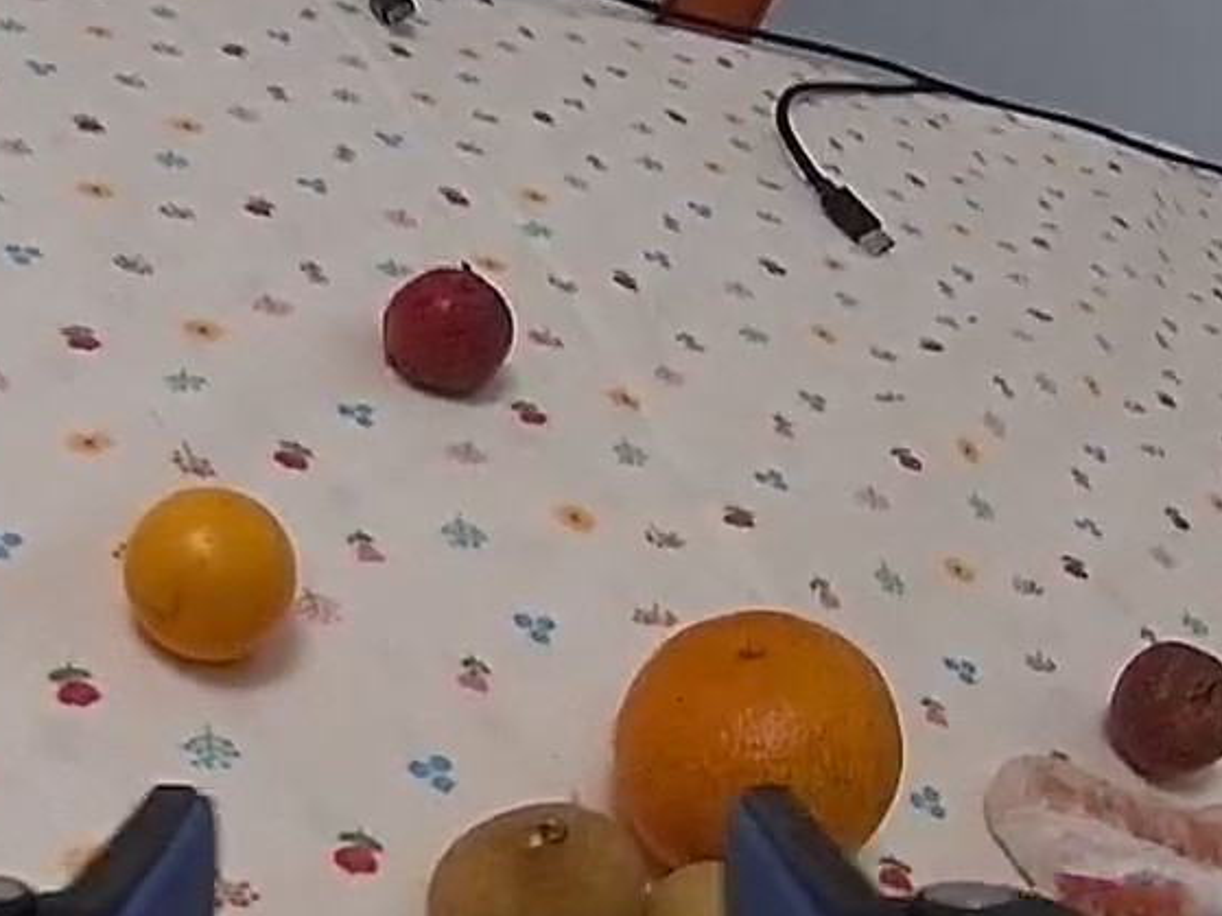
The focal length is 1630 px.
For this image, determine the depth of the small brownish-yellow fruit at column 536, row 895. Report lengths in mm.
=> Its depth is about 193 mm.
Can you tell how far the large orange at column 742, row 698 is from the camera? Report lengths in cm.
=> The depth is 22.0 cm.
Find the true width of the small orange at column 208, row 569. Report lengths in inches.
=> Somewhere near 1.0 in.
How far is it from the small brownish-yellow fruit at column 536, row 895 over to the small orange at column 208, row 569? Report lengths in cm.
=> 6.8 cm
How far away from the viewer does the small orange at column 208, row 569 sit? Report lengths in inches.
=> 8.9 in.
